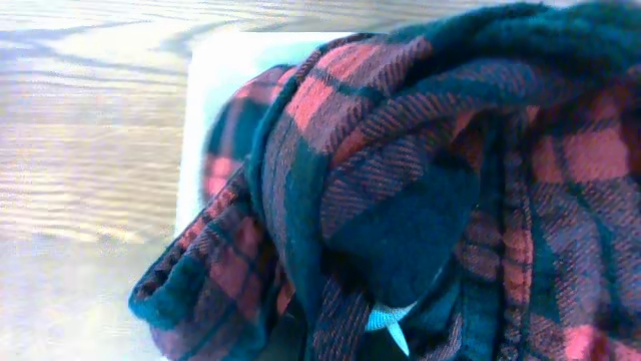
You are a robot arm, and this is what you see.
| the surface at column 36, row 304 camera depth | 37 cm |
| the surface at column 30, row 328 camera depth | 37 cm |
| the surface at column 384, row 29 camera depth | 41 cm |
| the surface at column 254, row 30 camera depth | 42 cm |
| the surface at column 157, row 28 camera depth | 42 cm |
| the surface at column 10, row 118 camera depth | 41 cm |
